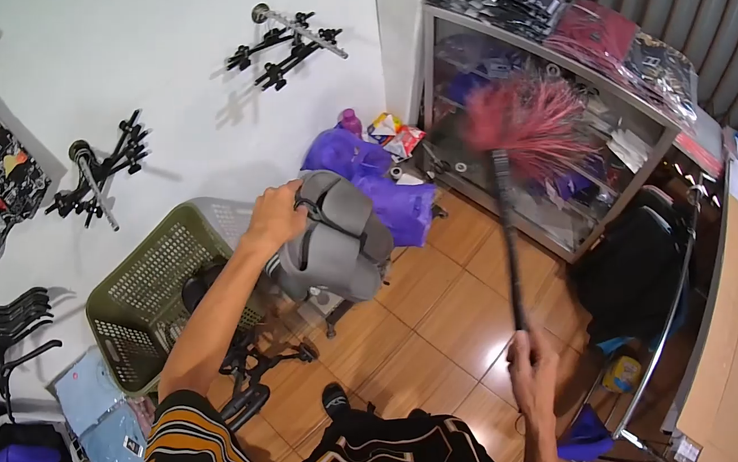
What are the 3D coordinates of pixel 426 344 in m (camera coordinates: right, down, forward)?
(0.268, 0.525, 1.537)

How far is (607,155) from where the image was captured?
117.4cm

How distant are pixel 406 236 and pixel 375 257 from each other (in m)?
0.563

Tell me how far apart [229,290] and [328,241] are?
20.1 cm

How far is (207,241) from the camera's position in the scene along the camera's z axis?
115.6 cm

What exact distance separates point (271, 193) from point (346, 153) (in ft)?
2.533

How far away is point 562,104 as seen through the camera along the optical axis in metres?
0.413

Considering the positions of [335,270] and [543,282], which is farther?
[543,282]

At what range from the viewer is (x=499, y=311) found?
1559 millimetres

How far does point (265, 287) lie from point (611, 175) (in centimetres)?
174.1

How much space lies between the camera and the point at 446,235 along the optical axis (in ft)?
5.897

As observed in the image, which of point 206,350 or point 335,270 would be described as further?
point 335,270

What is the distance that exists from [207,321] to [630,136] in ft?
4.239

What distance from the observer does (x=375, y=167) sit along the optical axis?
1.364 meters

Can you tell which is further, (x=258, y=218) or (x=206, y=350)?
(x=258, y=218)

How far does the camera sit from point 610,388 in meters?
1.187

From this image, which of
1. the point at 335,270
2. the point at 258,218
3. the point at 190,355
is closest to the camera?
the point at 190,355

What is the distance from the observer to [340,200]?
631mm

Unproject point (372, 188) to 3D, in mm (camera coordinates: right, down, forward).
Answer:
(13, -150, 1209)

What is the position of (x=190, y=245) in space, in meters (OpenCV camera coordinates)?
(-0.655, 0.058, 1.151)

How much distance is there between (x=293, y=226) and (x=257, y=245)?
6.9cm

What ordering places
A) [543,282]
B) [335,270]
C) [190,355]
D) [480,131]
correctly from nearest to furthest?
[190,355]
[480,131]
[335,270]
[543,282]

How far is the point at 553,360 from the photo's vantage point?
1.312 ft
